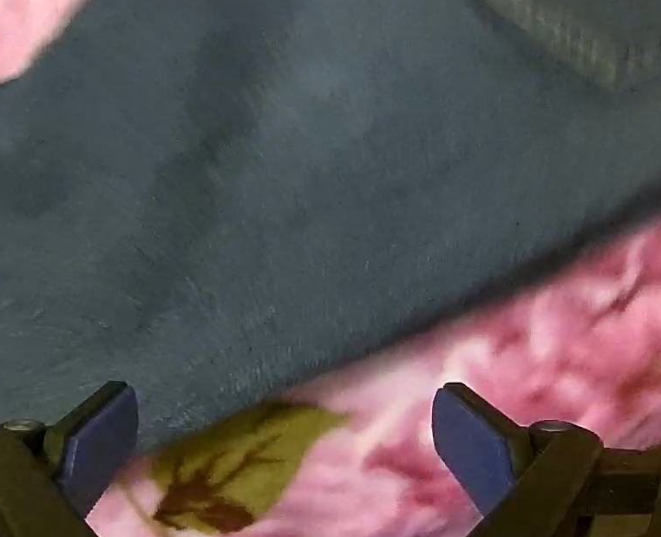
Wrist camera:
Range to the surface at [354, 118]? No need to be exact. Answer: ~24cm.
From where this photo was taken, how far away is the surface at [137, 190]? No need to be exact. Answer: ~25cm.
Using depth, how far is the surface at [149, 117] from the surface at [487, 234]? No need to be exact. Answer: ~14cm.
What's the depth to the surface at [487, 234]? No need to be exact. Answer: ~22cm.
How far is the surface at [241, 348] from where the picture was taken? No need to be exact. Answer: ~23cm.
